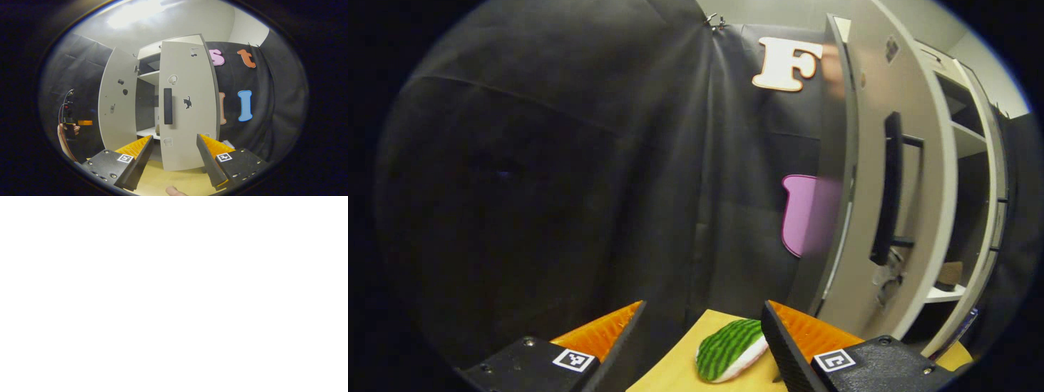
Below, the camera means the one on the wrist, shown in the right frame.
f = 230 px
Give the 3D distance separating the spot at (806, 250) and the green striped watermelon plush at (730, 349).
13.7 inches

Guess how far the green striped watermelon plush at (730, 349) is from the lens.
16.2 inches

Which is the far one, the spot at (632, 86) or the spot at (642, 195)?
The spot at (642, 195)

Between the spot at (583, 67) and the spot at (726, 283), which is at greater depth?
The spot at (726, 283)

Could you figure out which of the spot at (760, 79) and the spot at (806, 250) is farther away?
The spot at (760, 79)

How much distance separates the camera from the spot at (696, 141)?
27.5 inches

